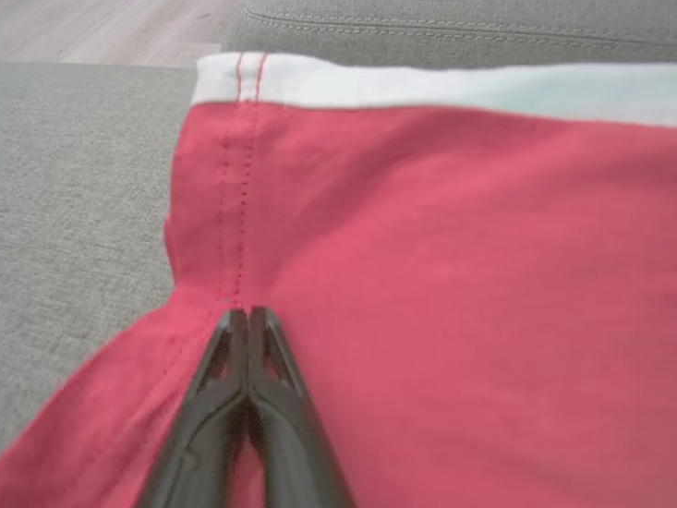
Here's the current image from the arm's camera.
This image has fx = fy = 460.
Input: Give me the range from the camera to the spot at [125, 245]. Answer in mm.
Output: 135
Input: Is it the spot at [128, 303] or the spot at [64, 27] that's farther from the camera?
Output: spot at [64, 27]
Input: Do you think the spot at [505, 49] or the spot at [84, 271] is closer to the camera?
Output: spot at [84, 271]
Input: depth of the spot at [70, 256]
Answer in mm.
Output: 131
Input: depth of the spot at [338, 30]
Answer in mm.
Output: 361
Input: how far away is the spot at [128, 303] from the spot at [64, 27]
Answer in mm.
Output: 1427
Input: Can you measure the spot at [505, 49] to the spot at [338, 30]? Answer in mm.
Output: 117
